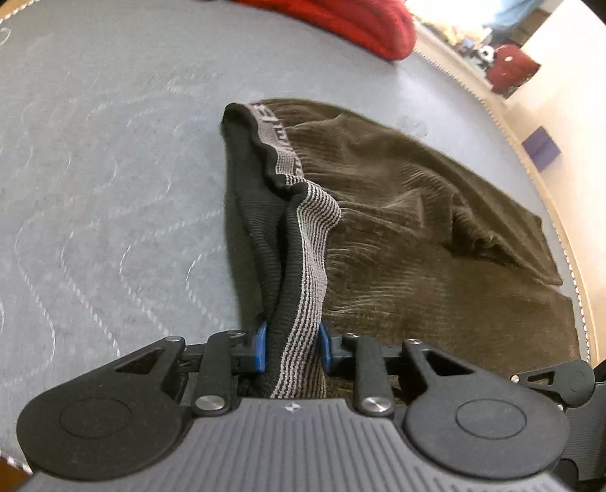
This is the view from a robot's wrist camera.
The depth of the spot at 401,25 minus the depth of the spot at 175,88 comes out to 287 mm.
The depth of the spot at 404,151 minus the depth of the spot at 160,205 comes out to 138 mm.
The depth of the spot at 71,255 minus the depth of the spot at 205,369 comes out to 96 mm.
Measured from the camera, the spot at 263,173 is 223 mm away.
A string stretched from the spot at 404,151 to the spot at 71,255 would measure 410 mm.
Measured point to point, the spot at 263,173 and the spot at 160,205 are 94 mm apart.
